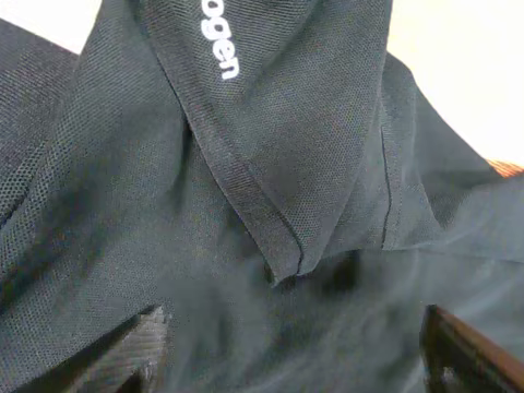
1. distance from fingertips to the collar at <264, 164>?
approximately 7.3 centimetres
